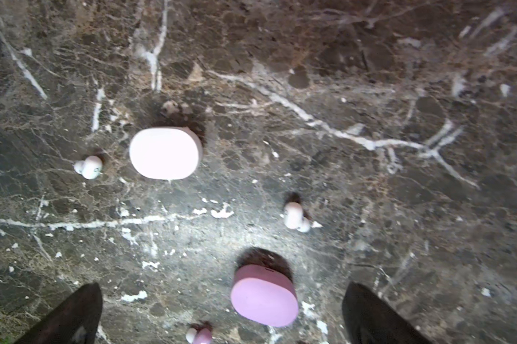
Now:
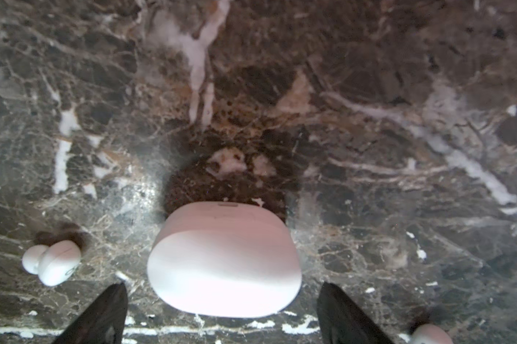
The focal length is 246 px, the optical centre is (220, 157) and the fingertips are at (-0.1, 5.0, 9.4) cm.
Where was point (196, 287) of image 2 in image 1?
[150, 156]
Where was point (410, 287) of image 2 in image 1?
[276, 178]
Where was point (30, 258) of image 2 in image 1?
[77, 165]
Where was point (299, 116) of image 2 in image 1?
[198, 82]
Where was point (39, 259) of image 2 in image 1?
[82, 164]
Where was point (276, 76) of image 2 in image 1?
[186, 65]
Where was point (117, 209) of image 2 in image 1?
[120, 138]
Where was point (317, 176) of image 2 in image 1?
[212, 112]
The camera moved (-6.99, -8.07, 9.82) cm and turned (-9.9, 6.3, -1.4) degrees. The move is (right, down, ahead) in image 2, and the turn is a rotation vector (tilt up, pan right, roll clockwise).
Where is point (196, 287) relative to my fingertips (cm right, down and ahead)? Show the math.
Same point in image 1: (150, 156)
Lens distortion: small
With the camera's turn undone = (150, 156) rotated by (9.9, -6.3, 1.4) degrees = (119, 110)
Shift in y = 110 - 287 = -177 px
Pixels from centre = 110 - 157 = -47 px
Depth = (focal length · move down - pixels from centre · move ahead) / shift = (246 · (-8.07) - (-47) · 9.82) / (-177) = (-1985.22 - (-461.54)) / (-177) = -1523.68 / (-177) = 8.6 cm
Right of the camera ≈ -0.9 cm
Down from the camera ≈ 4.3 cm
Offset = (right, down, depth) - fingertips = (-0.9, 4.3, 8.6) - (-0.1, 5.0, 9.4) = (-0.8, -0.7, -0.8) cm
Between the fingers? maybe
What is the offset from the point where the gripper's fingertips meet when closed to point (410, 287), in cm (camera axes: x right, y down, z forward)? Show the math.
Same point in image 1: (276, 178)
Lens distortion: small
With the camera's turn undone = (276, 178) rotated by (9.9, -6.3, 1.4) degrees = (248, 136)
Shift in x = 248 - 410 = -162 px
Pixels from centre = 248 - 220 = 28 px
Depth = (focal length · move right - pixels from centre · move ahead) / shift = (246 · (-6.99) - 28 · 9.82) / (-162) = (-1719.54 - 274.96) / (-162) = -1994.5 / (-162) = 12.3 cm
Right of the camera ≈ 9.6 cm
Down from the camera ≈ 6.1 cm
Offset = (right, down, depth) - fingertips = (9.6, 6.1, 12.3) - (-0.1, 5.0, 9.4) = (9.7, 1.1, 2.9) cm
Between the fingers? no
